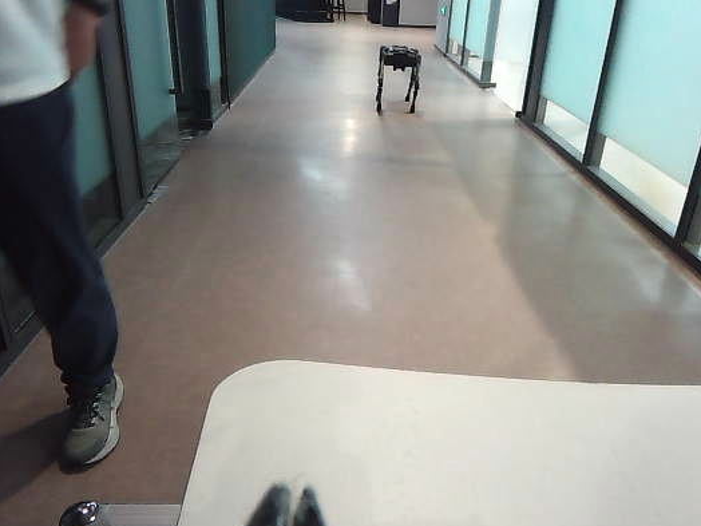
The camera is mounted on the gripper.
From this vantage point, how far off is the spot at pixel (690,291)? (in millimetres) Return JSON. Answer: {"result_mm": 2270}
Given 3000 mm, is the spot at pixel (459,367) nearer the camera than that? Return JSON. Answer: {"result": true}
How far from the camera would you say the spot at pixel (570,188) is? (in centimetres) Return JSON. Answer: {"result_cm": 335.5}
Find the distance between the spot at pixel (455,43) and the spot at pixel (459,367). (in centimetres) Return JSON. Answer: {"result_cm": 565.3}
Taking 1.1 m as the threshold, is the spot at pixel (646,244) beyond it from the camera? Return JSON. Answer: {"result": true}
